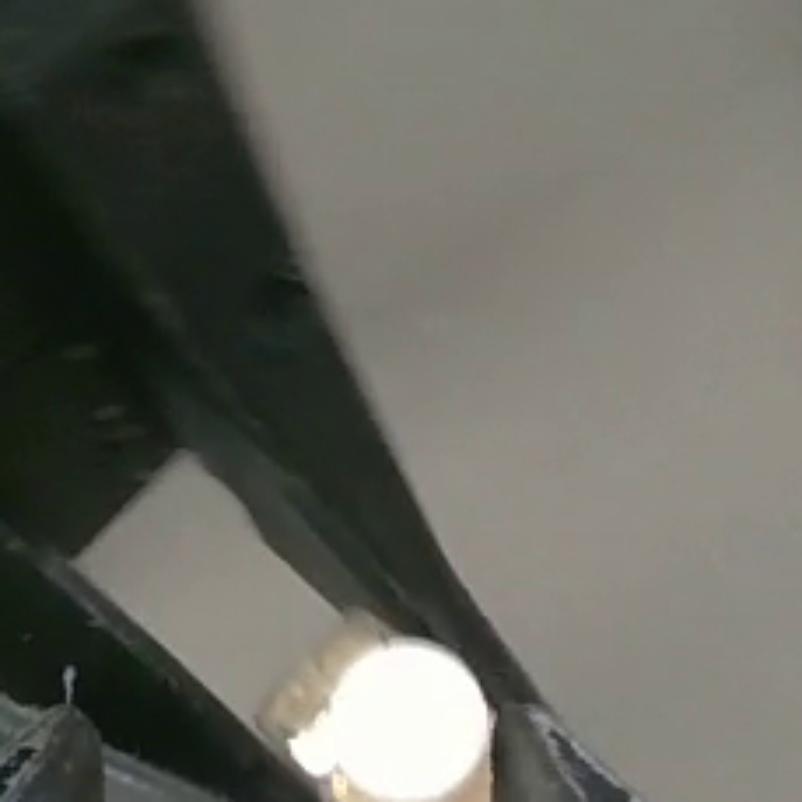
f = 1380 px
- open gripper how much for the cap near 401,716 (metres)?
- Maybe 0.019 meters.
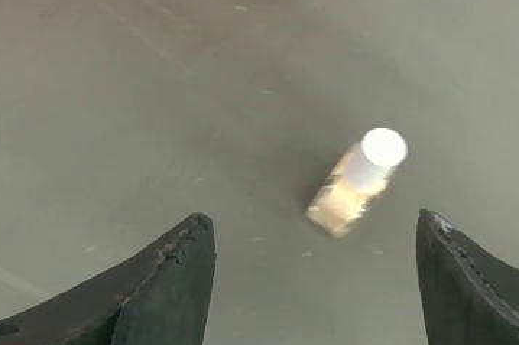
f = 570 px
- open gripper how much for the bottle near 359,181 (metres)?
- Maybe 0.020 meters.
